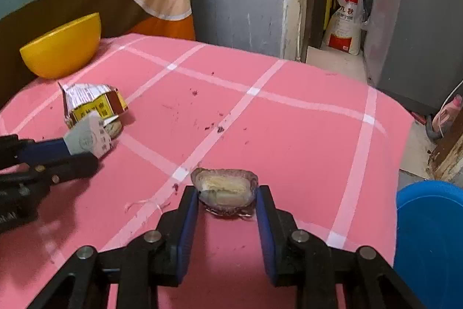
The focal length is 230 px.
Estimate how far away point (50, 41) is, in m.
0.202
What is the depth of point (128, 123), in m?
0.189
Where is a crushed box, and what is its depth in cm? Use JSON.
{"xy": [92, 103], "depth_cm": 16.1}
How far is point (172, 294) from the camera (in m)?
0.091
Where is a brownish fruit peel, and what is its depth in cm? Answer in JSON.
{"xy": [225, 186], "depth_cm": 11.3}
